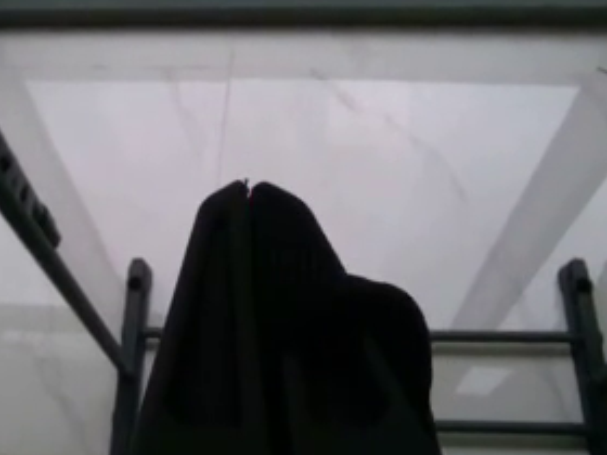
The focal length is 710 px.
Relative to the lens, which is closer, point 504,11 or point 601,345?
point 601,345

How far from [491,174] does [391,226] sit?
207mm

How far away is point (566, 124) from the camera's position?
1.37 metres

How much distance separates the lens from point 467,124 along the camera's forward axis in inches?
53.62

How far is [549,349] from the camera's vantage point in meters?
1.19

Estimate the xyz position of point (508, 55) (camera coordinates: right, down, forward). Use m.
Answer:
(0.381, -0.329, 1.432)

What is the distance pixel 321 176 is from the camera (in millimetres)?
1305

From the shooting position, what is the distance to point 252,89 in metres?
1.38

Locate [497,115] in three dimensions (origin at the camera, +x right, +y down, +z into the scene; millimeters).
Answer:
(346, -204, 1373)

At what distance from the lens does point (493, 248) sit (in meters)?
1.26

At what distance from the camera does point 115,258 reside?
1.21m

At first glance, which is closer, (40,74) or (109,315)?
(109,315)

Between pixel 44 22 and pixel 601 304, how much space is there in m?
1.17

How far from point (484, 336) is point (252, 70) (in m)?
0.66

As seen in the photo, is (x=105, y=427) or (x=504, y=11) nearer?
(x=105, y=427)

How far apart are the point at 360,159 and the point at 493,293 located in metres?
0.33

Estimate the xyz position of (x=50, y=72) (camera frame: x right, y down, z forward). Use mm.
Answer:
(-513, -315, 1379)

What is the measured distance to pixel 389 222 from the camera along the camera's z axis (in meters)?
1.27

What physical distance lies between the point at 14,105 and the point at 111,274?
43.0 cm

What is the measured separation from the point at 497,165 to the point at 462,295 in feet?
0.85

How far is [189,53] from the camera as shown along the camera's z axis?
1411 mm
